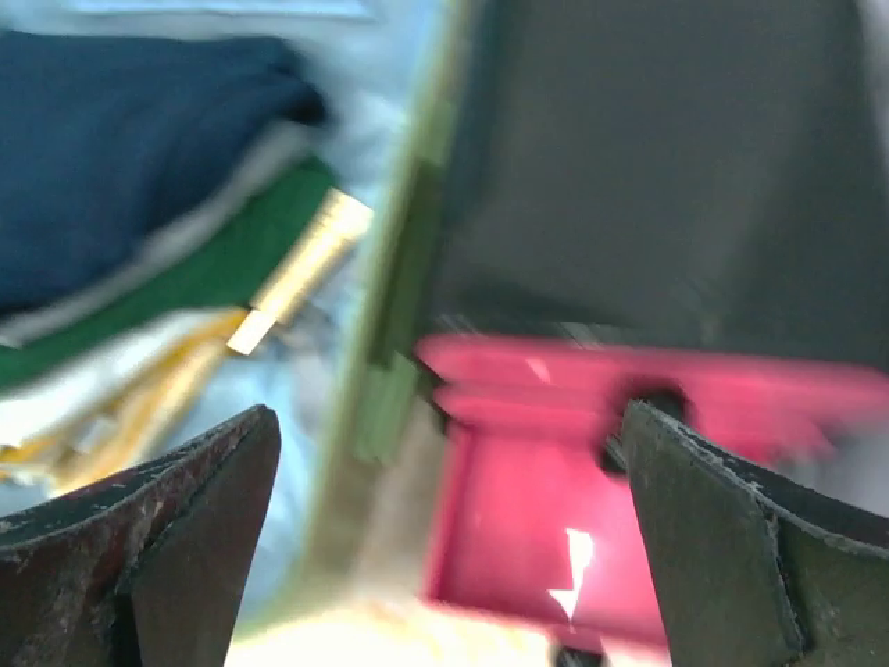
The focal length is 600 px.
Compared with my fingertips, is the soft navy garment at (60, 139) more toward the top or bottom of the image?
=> Top
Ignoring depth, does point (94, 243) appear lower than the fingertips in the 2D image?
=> No
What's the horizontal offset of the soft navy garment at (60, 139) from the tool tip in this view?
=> 21.5 centimeters left
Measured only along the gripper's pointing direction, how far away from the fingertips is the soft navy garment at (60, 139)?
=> Approx. 20.9 centimeters
